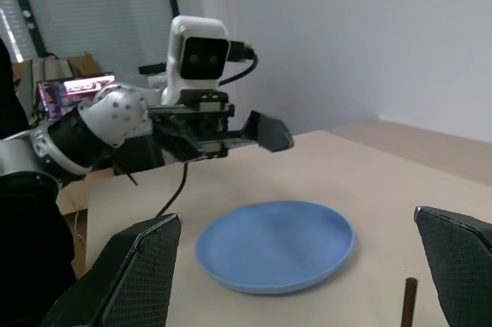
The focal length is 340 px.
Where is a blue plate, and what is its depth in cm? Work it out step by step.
Pixel: (279, 246)
Endpoints: (196, 247), (351, 247)
Size in the image = 351 - 196 = 155 px
Actual size ≈ 18.4 cm
Depth = focal length · actual size / size in the image = 340 · 18.4 / 155 = 40.4 cm
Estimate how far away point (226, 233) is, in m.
0.45
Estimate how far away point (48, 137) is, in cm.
35.8
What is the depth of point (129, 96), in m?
0.35
